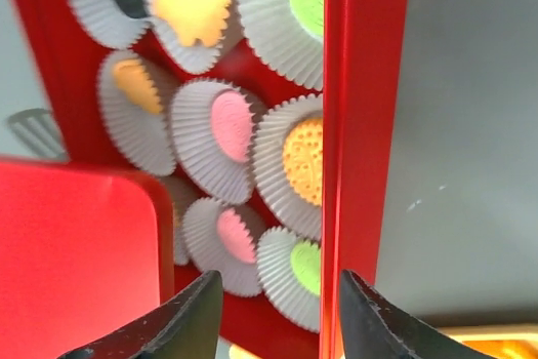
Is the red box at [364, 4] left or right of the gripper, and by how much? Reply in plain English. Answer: 1.1 inches to the right to line up with the red box at [364, 4].
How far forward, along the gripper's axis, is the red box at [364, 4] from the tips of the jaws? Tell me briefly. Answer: Close to 2.3 inches.
